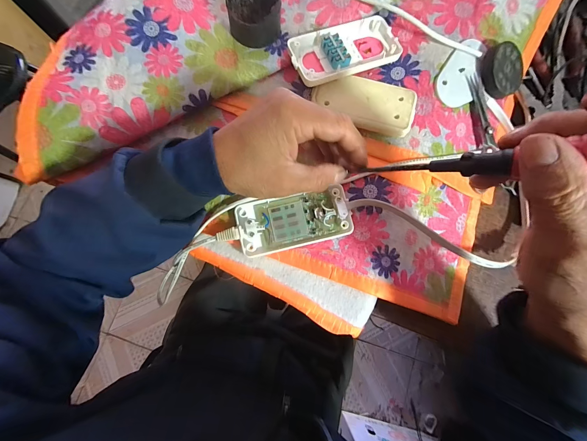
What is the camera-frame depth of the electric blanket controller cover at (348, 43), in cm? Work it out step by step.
Edge pixels: (293, 66), (394, 36)
Actual span across the view ≈ 12.2 cm
Span in pixels = √((394 − 293)² + (66 − 36)²) = 105 px
Focal length ≈ 260 px
Depth = focal length × actual span ÷ span in pixels = 260 × 12.2 ÷ 105 = 30.2 cm
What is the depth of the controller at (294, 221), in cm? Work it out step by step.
Edge pixels: (238, 232), (348, 208)
Actual span across the view ≈ 12.4 cm
Span in pixels = √((348 − 238)² + (232 − 208)²) = 113 px
Depth = focal length × actual span ÷ span in pixels = 260 × 12.4 ÷ 113 = 28.5 cm
